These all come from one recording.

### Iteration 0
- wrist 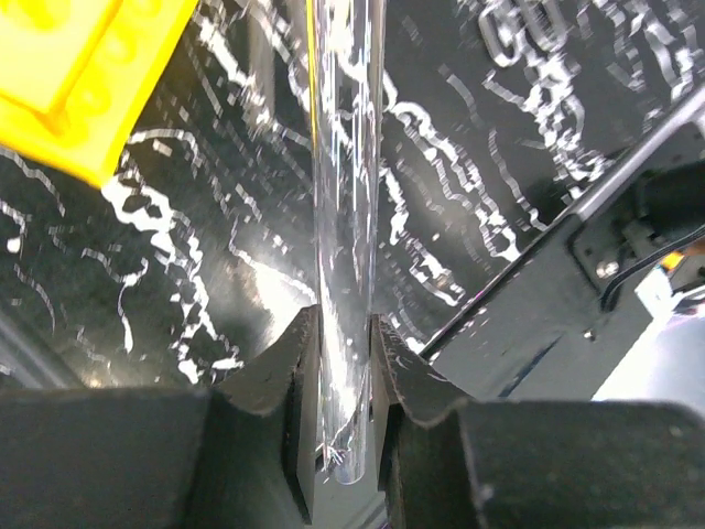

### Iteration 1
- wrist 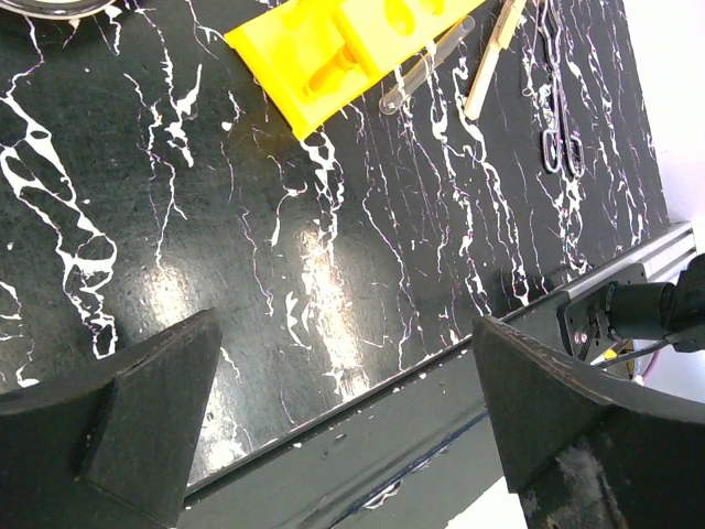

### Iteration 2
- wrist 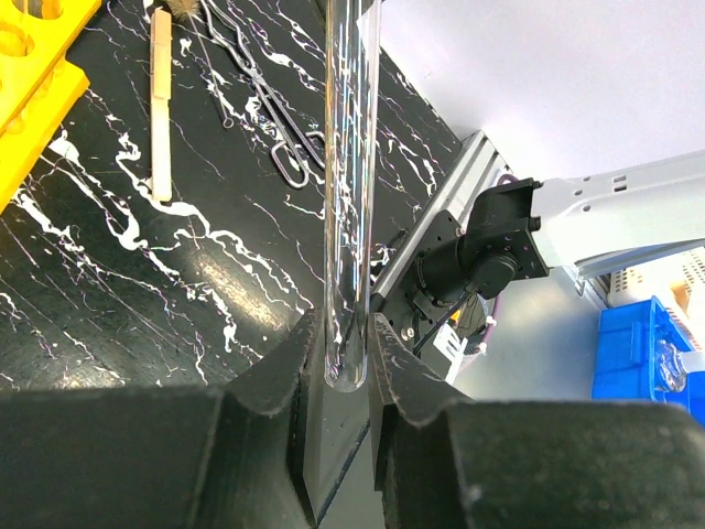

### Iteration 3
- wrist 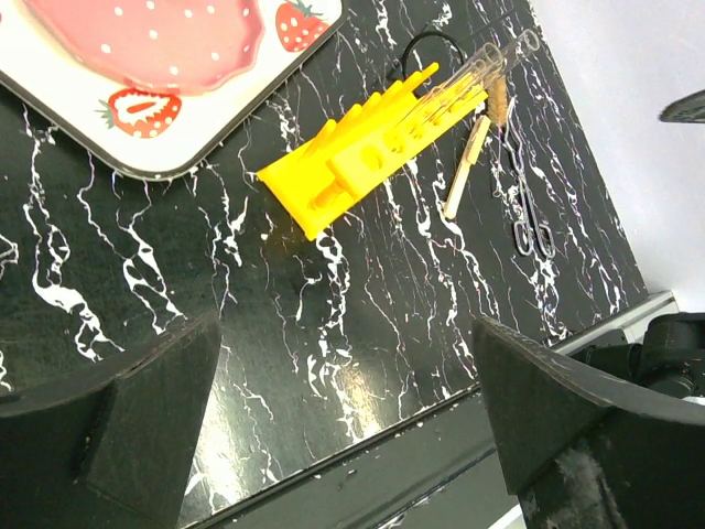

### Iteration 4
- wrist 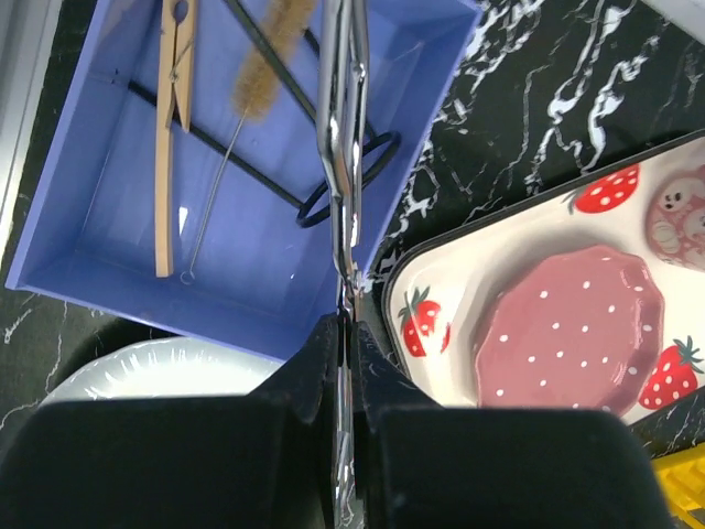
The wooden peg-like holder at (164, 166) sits 25.8cm from the camera.
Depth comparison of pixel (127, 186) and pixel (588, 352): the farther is pixel (588, 352).
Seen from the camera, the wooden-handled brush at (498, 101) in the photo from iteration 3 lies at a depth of 59.9cm.
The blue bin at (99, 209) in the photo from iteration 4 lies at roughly 26.6cm from the camera.
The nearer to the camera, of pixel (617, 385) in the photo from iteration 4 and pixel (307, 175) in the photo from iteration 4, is pixel (307, 175) in the photo from iteration 4.
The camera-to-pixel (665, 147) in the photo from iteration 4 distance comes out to 35.5cm.
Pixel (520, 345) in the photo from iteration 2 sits 55.7cm from the camera.
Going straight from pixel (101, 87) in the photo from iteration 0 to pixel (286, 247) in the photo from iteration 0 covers 13.1cm.
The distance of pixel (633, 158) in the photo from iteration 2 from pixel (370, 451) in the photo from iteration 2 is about 55.6cm.
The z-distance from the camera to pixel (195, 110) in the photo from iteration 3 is 37.5cm.
